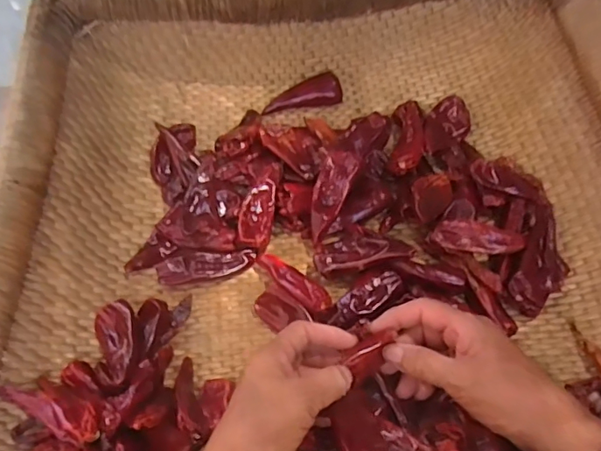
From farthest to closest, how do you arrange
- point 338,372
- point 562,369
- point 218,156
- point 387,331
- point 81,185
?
1. point 218,156
2. point 81,185
3. point 562,369
4. point 387,331
5. point 338,372

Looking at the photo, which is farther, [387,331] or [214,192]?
[214,192]

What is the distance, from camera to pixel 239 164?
554 mm

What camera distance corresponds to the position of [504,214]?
1.723 ft

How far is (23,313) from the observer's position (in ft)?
1.368

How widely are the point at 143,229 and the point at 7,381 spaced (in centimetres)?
19.5

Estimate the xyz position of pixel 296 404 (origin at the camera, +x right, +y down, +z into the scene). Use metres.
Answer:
(-0.003, 0.110, 0.323)

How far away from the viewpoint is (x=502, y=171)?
0.531 m

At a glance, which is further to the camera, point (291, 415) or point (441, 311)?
point (441, 311)

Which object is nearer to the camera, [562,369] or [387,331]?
[387,331]

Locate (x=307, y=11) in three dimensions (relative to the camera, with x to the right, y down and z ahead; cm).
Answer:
(0.6, -22.3, 57.2)

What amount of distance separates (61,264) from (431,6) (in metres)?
0.473

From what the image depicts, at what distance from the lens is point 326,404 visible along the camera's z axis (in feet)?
1.108

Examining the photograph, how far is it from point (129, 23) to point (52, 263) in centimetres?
27.7

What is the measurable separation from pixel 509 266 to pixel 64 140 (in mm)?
430

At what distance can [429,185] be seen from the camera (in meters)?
0.495

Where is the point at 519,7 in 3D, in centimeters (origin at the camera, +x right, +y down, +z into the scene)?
(23.1, -23.1, 60.2)

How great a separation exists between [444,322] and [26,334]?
1.072 ft

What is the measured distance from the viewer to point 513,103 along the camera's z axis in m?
0.578

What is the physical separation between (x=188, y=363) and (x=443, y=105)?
0.378 meters

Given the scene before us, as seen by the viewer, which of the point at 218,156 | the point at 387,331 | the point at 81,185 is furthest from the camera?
the point at 218,156

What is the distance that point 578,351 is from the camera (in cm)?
45.4

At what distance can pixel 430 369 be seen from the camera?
367mm
